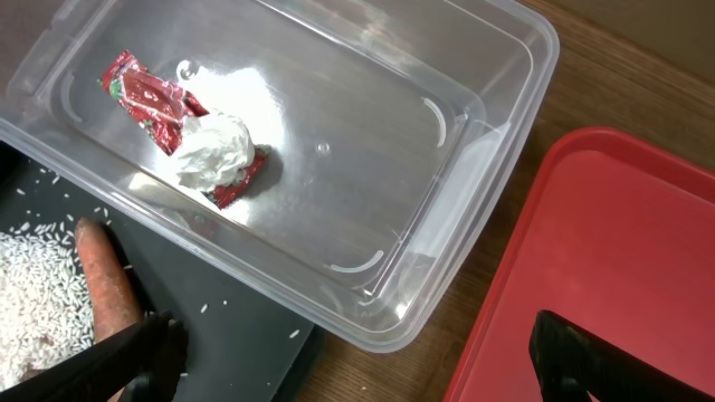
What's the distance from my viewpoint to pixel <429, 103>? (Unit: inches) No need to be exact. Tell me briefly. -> The range from the camera to pixel <429, 103> is 11 in.
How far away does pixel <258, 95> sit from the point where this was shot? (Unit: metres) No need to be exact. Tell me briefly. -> The z-distance from the camera to pixel <258, 95> is 0.28 m.
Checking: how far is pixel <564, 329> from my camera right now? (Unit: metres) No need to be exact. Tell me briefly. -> Pixel <564, 329> is at a depth of 0.08 m.
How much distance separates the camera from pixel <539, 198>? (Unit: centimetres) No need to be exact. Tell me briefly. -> The camera sees pixel <539, 198> at a depth of 27 cm.
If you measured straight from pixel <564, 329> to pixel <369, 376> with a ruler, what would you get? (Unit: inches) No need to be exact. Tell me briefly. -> The straight-line distance between pixel <564, 329> and pixel <369, 376> is 8 in.
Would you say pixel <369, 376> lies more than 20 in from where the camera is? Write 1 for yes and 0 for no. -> 0
